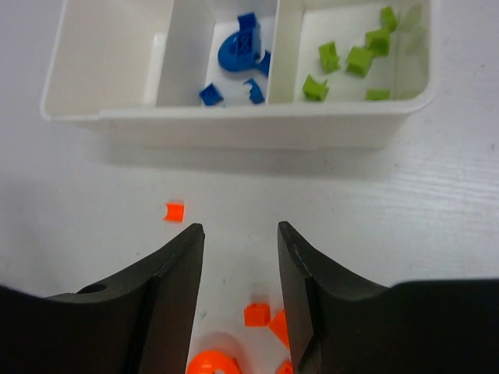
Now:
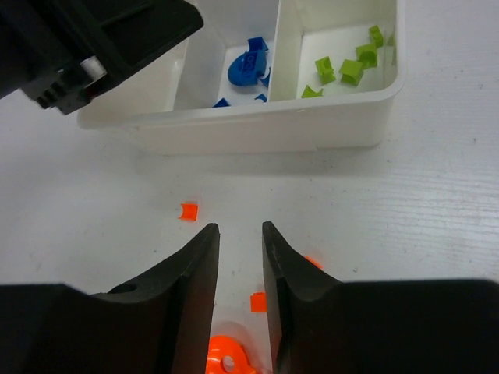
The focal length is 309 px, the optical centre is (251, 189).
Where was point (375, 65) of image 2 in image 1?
[386, 54]
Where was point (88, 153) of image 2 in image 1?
[58, 139]
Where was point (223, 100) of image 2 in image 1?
[211, 85]
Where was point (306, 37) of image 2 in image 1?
[307, 15]
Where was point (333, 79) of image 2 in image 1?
[338, 67]
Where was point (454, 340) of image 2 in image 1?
on the gripper
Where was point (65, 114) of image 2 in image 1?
moved
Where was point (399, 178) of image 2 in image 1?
[408, 185]
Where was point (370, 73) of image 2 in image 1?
[380, 63]
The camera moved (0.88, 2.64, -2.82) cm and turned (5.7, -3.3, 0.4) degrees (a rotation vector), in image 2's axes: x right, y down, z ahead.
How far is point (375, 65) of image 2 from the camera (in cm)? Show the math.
In image 1: (386, 54)
Lens distortion: small
Without the rotation = (386, 54) rotated by (-5.7, 3.3, -0.4) degrees = (401, 85)
Parallax in x = 401 - 375 = 26 px
Pixels from centre = 401 - 251 = 150 px
Depth = (focal length * move right - pixels from centre * move ahead) / parallax = (309 * 0.88 - 150 * (-2.82)) / 26 = (271.92 - (-423)) / 26 = 694.92 / 26 = 26.7 cm
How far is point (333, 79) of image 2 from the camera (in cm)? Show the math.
In image 1: (338, 67)
Lens distortion: small
Without the rotation = (338, 67) rotated by (-5.7, 3.3, -0.4) degrees = (354, 99)
Parallax in x = 354 - 333 = 21 px
Pixels from centre = 354 - 251 = 103 px
Depth = (focal length * move right - pixels from centre * move ahead) / parallax = (309 * 0.88 - 103 * (-2.82)) / 21 = (271.92 - (-290.46)) / 21 = 562.38 / 21 = 26.8 cm
